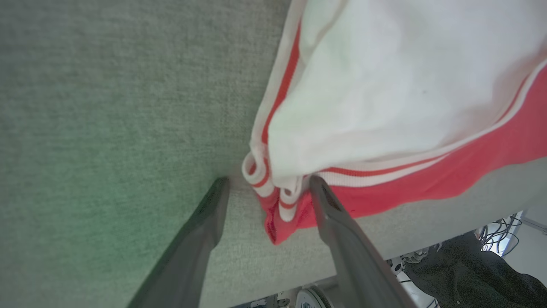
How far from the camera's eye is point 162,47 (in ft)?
0.205

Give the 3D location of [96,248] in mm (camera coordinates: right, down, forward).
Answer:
(-73, 35, 82)

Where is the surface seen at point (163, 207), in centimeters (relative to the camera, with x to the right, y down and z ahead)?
(-4.5, 1.8, 8.5)

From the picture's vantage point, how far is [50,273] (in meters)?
0.080

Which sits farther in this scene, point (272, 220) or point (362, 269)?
point (272, 220)

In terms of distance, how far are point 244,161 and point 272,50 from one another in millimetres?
43

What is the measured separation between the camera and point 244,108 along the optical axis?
0.079 metres

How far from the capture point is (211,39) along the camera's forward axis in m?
0.066

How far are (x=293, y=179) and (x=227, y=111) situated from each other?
3.9 centimetres

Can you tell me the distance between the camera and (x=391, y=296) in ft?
0.175

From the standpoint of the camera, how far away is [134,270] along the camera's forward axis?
9.5cm

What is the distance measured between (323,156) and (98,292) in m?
0.123

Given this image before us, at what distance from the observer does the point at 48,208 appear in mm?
69

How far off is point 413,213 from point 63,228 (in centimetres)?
20.5

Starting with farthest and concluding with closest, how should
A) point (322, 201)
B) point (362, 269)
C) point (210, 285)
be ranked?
point (210, 285), point (322, 201), point (362, 269)

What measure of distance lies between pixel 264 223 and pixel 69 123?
0.085m

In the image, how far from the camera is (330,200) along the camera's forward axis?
0.085 metres

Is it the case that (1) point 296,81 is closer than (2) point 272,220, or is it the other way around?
(1) point 296,81

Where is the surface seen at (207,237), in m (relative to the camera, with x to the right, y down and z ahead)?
(-0.024, 0.027, 0.075)

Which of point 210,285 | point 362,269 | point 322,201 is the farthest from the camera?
point 210,285

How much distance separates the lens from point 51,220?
0.234ft

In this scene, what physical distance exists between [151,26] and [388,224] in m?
0.175

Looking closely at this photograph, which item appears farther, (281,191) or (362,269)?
(281,191)
